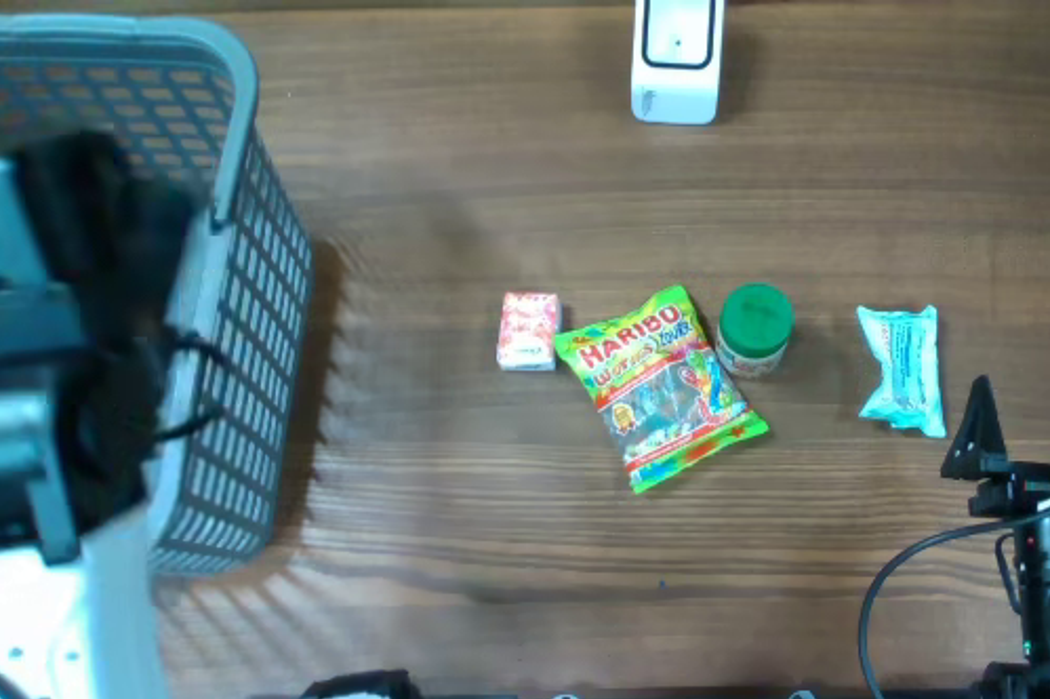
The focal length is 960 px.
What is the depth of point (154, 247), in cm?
49.2
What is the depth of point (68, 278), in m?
0.366
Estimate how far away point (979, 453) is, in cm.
67.8
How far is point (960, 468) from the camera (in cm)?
70.3
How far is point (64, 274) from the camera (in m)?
0.375
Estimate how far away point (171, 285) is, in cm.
50.2
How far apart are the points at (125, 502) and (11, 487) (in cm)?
4.1
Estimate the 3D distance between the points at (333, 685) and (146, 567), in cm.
36.3
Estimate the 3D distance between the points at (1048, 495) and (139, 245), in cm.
58.9
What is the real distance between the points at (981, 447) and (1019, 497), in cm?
4.3
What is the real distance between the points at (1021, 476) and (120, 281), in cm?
56.7
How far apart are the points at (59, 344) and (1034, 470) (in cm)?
59.0
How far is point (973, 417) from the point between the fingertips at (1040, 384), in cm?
6.1
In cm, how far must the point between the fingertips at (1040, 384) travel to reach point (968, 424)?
6.6
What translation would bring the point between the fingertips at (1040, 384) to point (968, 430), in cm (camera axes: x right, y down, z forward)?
-5.8, 3.5, -0.8
